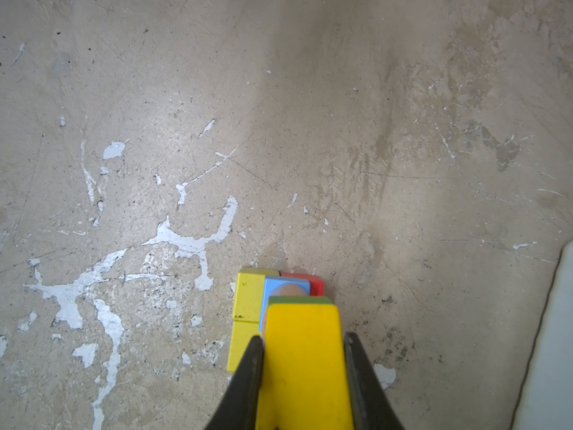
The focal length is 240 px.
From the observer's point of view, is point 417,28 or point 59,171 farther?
point 417,28

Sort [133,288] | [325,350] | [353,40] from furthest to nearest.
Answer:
[353,40], [133,288], [325,350]

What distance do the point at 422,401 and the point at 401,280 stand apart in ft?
0.309

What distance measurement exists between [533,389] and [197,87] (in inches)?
14.20

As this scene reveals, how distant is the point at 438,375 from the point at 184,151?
0.896 feet

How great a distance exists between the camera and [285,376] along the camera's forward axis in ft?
0.282

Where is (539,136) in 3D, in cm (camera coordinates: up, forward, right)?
(7.2, 22.3, 24.7)

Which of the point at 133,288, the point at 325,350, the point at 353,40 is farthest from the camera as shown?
the point at 353,40

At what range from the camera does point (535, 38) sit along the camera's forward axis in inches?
9.06

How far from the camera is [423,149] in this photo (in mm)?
213

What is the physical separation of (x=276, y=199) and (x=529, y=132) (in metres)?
0.253

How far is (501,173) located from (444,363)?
170mm

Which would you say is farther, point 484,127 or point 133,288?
point 484,127

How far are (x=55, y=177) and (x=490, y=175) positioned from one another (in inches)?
14.37

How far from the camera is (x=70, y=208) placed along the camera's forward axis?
0.623 feet

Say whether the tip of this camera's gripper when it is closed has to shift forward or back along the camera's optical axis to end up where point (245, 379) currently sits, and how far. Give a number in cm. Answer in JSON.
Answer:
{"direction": "back", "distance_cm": 2.2}

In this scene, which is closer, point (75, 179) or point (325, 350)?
point (325, 350)

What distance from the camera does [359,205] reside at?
205mm

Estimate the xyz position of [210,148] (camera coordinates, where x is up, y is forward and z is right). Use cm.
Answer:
(5.1, 20.0, -6.1)

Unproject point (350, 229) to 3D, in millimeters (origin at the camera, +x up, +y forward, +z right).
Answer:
(-12, 203, 54)

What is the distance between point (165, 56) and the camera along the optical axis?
0.665 ft

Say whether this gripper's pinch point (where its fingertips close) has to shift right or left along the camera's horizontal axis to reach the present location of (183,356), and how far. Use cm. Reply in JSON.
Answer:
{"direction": "left", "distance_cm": 8.1}

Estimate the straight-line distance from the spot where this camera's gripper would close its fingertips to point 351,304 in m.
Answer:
0.117

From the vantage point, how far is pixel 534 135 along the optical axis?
22.2 cm

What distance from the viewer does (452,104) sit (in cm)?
21.8

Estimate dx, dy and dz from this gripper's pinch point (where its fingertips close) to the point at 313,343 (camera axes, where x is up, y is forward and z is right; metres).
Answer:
(0.004, -0.003, 0.007)

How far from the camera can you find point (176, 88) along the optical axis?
20.1 cm
